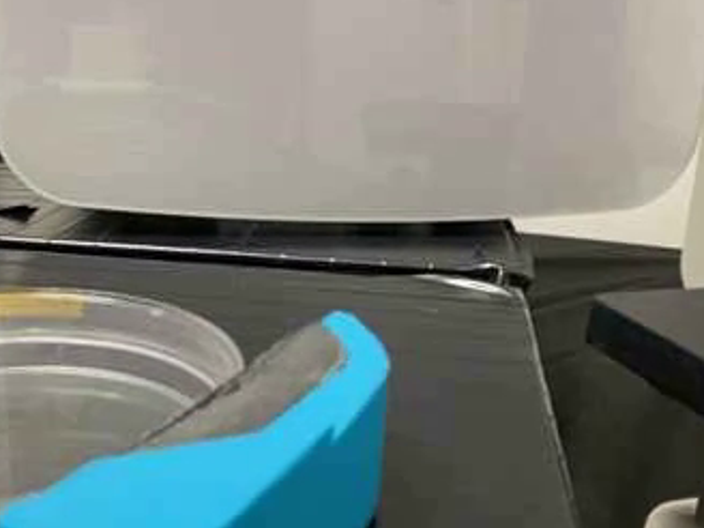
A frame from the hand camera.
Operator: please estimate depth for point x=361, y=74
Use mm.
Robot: About 294mm.
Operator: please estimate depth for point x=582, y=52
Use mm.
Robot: About 298mm.
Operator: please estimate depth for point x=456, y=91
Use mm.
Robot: About 298mm.
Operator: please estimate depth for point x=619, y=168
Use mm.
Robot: About 313mm.
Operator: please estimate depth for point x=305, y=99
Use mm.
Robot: About 295mm.
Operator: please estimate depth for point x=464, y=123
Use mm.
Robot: About 302mm.
